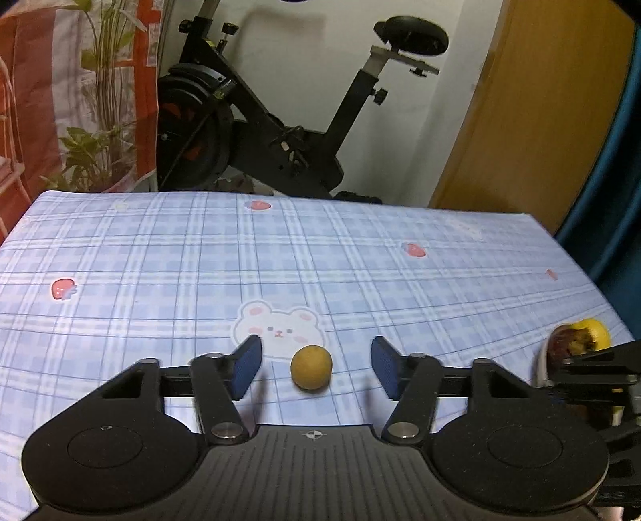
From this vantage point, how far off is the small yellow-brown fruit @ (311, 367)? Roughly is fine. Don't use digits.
one hundred seventy millimetres
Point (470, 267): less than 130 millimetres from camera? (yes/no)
no
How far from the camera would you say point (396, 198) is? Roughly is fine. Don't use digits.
one thousand two hundred eighty-eight millimetres
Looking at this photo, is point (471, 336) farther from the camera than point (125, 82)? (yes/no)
no
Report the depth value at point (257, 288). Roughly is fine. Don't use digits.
two hundred thirty-eight millimetres
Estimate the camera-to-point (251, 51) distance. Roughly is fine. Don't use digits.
nine hundred sixty millimetres
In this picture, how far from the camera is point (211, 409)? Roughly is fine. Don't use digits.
sixty-seven millimetres
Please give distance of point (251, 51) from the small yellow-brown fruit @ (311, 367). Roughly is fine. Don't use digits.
one thousand two hundred forty-eight millimetres
